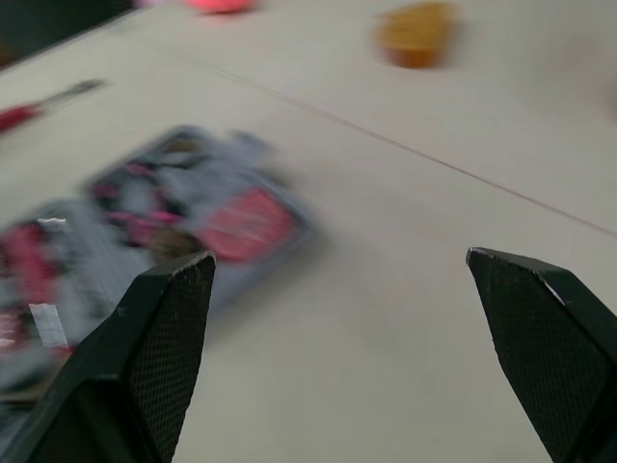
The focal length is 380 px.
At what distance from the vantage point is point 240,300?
223 millimetres

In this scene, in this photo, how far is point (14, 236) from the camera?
29.3cm

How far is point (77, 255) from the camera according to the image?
26.0 cm

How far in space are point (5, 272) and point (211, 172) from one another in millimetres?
164

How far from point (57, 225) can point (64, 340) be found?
0.112 metres

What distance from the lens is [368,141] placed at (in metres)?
0.312

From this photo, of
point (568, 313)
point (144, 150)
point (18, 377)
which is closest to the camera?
point (568, 313)

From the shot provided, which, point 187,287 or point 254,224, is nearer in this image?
point 187,287

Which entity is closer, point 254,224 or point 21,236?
point 254,224

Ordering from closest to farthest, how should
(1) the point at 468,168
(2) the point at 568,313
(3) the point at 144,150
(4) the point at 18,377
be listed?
1. (2) the point at 568,313
2. (4) the point at 18,377
3. (1) the point at 468,168
4. (3) the point at 144,150

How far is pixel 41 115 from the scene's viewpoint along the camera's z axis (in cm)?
47.1

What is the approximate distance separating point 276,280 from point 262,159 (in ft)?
0.417

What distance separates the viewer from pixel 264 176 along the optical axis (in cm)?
30.0

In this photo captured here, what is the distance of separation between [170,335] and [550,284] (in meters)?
0.072

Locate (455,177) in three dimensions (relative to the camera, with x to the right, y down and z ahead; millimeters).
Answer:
(102, -38, 268)

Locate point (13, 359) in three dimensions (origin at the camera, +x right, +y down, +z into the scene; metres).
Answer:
(-0.174, 0.075, 0.216)

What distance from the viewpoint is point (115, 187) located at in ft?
1.018

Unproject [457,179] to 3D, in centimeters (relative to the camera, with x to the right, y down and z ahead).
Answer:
(10.3, -3.6, 26.6)

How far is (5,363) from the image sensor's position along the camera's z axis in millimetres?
215

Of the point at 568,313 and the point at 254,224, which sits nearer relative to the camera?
the point at 568,313

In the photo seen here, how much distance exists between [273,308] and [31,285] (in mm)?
173

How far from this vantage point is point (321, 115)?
35.1 centimetres

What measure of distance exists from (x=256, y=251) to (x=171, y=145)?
164mm
